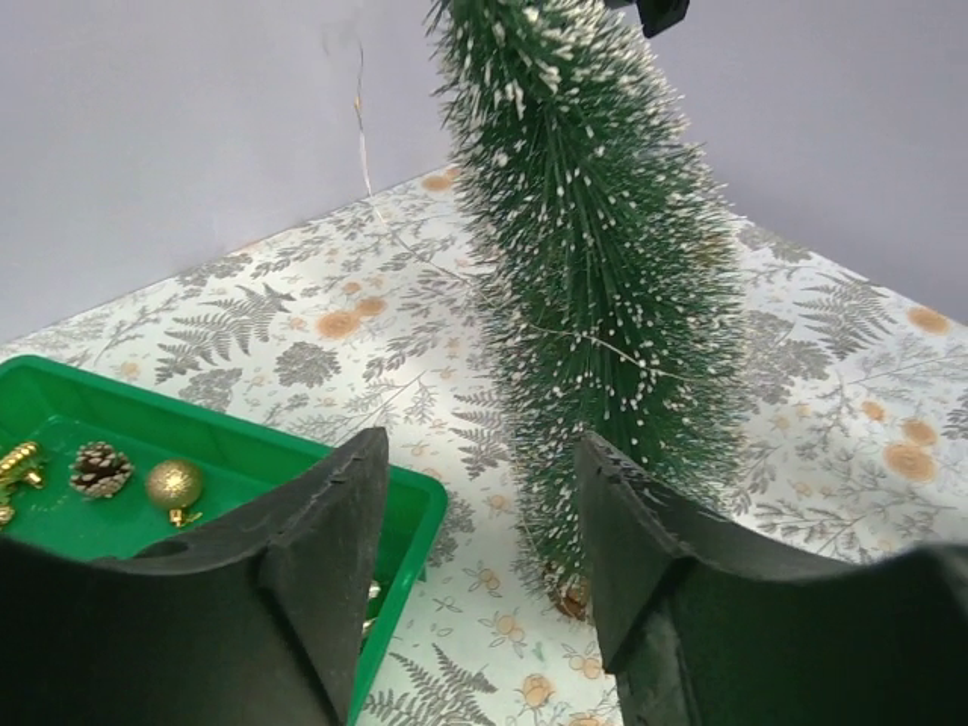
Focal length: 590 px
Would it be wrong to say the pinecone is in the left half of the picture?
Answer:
no
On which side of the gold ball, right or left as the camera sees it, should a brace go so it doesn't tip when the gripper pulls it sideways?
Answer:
right
